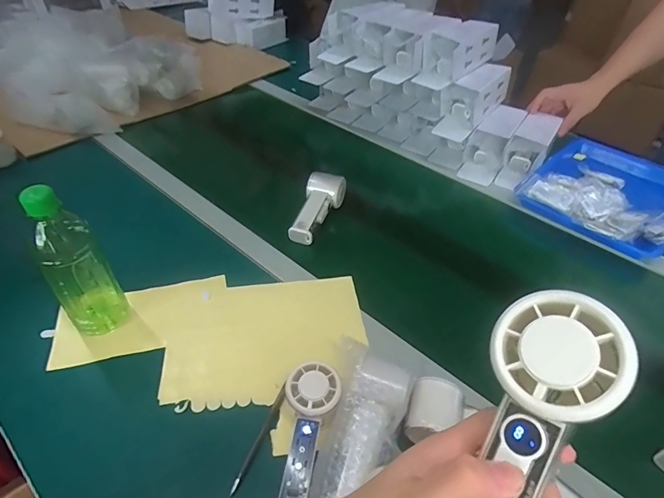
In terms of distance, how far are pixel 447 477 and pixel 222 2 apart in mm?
1441

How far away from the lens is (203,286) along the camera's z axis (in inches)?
23.77

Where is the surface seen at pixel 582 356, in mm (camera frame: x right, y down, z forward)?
(109, 47, 181)

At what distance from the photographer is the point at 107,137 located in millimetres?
878

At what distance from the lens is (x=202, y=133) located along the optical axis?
1158mm

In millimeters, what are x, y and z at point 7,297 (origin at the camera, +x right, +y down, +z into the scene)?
(-470, 71, 604)

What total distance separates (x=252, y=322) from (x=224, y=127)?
0.802 metres

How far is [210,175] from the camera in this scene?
4.365ft

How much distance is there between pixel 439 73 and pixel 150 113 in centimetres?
66.5

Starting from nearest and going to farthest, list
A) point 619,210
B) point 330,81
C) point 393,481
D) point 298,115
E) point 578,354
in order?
point 578,354, point 393,481, point 619,210, point 330,81, point 298,115

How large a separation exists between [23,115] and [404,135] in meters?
0.799

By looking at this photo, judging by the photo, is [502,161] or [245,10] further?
[245,10]

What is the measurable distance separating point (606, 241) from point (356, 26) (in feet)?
2.177

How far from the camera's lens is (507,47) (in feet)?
5.268

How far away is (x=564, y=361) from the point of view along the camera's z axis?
185 millimetres

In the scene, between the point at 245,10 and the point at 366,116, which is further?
the point at 245,10

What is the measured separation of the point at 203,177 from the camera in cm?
131.4

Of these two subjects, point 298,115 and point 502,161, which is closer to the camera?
point 502,161

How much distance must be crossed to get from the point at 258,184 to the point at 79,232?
1038 mm

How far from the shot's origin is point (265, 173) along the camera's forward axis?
148.1 centimetres

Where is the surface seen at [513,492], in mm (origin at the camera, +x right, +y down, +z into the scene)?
(77, 104, 178)

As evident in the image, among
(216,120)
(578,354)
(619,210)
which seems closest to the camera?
(578,354)

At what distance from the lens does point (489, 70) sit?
0.931 m
